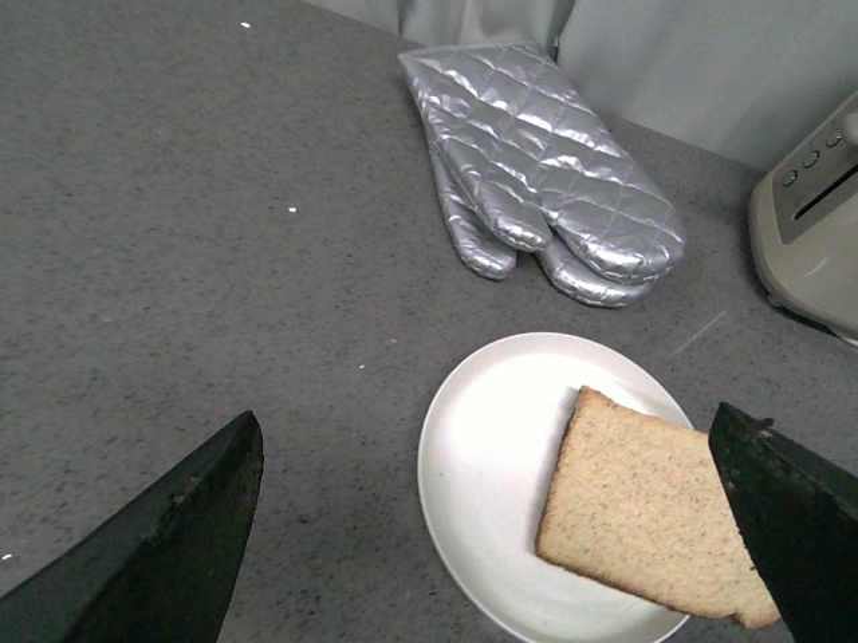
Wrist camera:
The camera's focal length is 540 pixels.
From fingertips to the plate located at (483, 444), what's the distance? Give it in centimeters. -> 23 cm.
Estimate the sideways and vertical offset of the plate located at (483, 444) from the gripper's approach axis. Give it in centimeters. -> Right 2 cm, then down 16 cm.
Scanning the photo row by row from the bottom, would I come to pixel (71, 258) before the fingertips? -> No.
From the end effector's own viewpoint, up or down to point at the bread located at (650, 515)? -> Down.
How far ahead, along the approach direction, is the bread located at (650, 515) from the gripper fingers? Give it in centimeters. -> 13 cm.
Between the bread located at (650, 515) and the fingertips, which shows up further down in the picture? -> The bread located at (650, 515).
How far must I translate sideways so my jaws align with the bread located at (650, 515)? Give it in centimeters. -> Right 12 cm.
